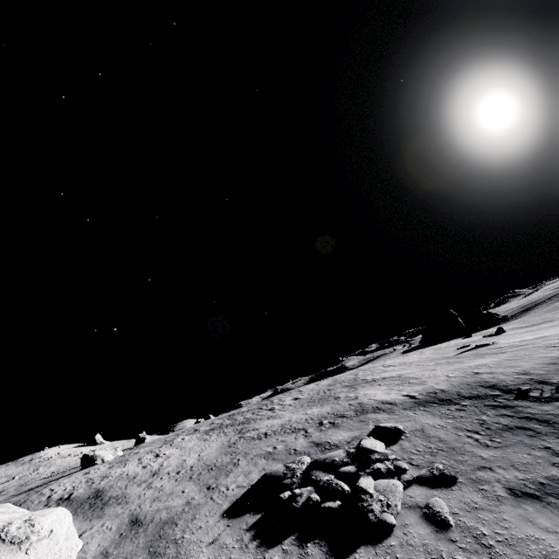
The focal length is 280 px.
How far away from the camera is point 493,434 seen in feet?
34.6

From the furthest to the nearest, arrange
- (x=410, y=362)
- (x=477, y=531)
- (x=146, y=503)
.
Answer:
1. (x=410, y=362)
2. (x=146, y=503)
3. (x=477, y=531)

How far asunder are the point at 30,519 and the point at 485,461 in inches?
522

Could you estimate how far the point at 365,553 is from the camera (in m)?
6.64

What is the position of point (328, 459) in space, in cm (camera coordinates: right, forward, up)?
(182, 1031, -665)

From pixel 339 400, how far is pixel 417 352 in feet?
107

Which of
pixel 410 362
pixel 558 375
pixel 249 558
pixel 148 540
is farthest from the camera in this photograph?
pixel 410 362

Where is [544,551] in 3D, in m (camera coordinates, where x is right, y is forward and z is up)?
(5.52, 5.82, -5.66)

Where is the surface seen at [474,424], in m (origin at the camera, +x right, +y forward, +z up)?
(8.06, 11.55, -6.01)

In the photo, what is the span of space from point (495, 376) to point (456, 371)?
11.3 ft

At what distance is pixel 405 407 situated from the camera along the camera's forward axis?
15500 millimetres

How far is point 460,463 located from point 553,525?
293 cm

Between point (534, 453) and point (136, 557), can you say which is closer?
point (136, 557)

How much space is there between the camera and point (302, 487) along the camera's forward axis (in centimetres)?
979

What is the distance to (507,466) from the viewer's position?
28.3ft

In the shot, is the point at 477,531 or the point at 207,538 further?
the point at 207,538

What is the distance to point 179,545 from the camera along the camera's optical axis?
8.18 m

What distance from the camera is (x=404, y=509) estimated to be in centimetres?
773

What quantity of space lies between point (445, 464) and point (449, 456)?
1.77 feet

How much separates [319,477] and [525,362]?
16205mm

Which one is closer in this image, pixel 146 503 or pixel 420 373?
pixel 146 503

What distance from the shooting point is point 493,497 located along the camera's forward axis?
7.54m

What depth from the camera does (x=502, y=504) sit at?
7242 millimetres
